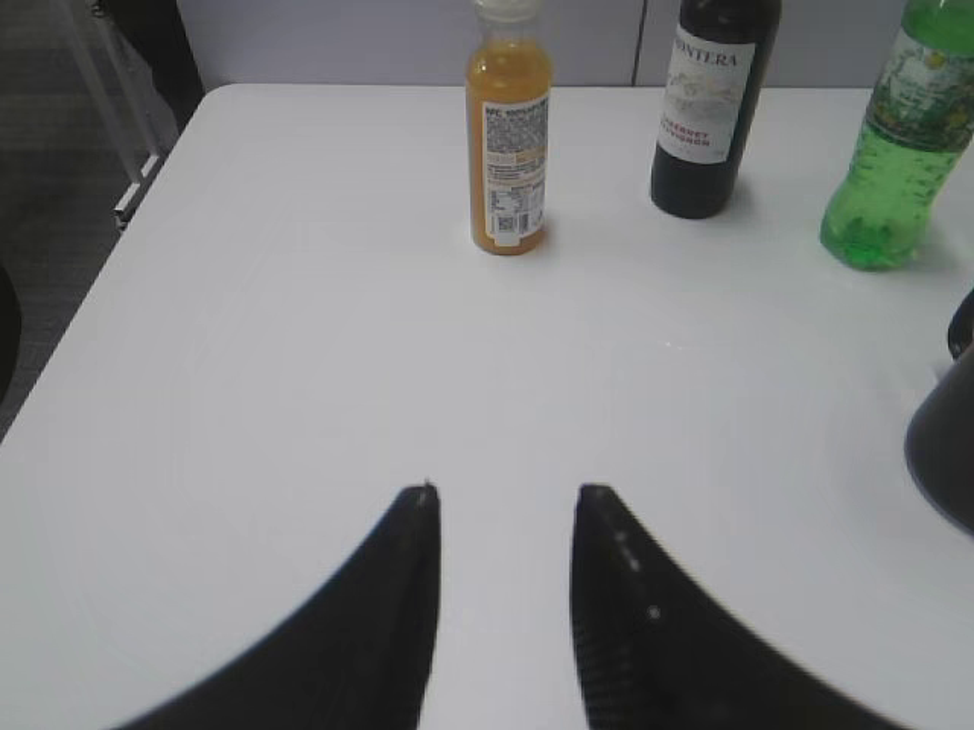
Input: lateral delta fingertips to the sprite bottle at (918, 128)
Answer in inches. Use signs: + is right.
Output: +8.9
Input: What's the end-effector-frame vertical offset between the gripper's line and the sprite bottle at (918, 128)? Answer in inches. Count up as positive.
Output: +1.5
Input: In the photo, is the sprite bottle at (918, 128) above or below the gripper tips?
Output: above
